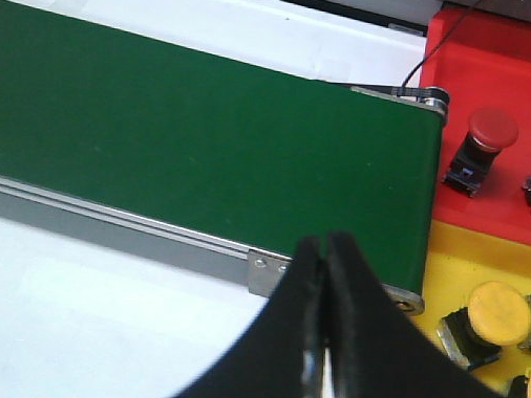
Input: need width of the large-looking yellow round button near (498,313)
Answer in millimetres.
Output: 36 millimetres.
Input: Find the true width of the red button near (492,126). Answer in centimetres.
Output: 4 centimetres.
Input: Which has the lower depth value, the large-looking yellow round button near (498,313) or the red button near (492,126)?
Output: The large-looking yellow round button.
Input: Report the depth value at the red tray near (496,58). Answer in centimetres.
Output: 54 centimetres.
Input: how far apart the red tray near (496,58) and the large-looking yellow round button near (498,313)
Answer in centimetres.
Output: 31 centimetres.
